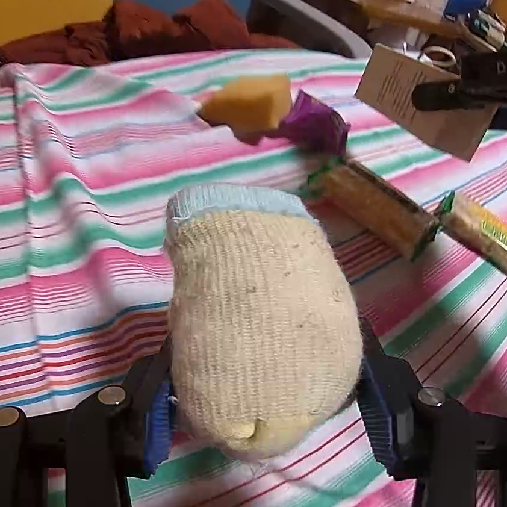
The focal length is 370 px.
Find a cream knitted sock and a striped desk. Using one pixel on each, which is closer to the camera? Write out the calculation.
Cream knitted sock: at (261, 317), depth ≈ 8.6 cm
Striped desk: at (50, 239), depth ≈ 19.7 cm
Compare the depths: 8.6 < 19.7
Closer to the camera: cream knitted sock
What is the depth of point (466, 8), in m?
1.451
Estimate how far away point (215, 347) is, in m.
0.083
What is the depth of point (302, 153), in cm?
32.5
